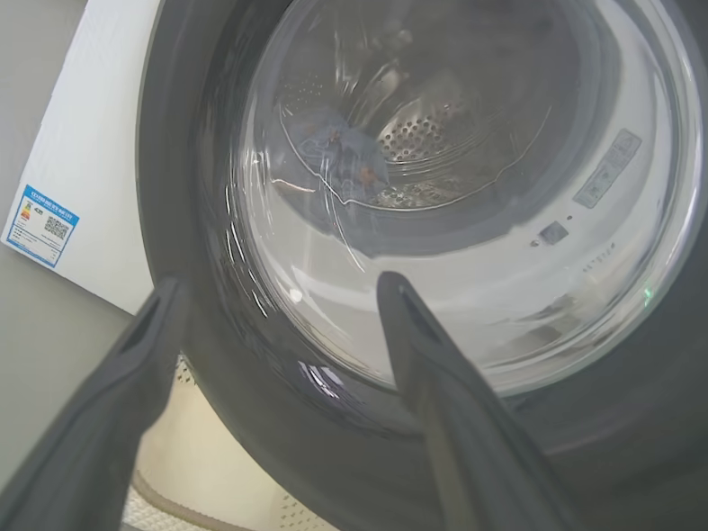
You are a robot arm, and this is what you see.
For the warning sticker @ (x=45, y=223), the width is 6.8 centimeters.
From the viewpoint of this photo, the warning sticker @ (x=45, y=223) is 51.5 centimeters away.
